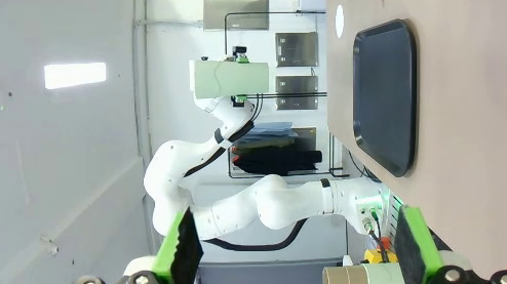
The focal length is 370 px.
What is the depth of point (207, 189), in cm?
443.3
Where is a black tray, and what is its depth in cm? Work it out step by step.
Pixel: (384, 47)
Endpoints: (384, 24), (384, 167)
Size in pixels = 167 - 24 = 143 px
Real size ≈ 26.4 cm
Distance from the camera = focal length × real size / size in pixels = 370 × 26.4 / 143 = 68.3 cm
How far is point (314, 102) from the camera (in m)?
4.44
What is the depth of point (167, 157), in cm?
110.3
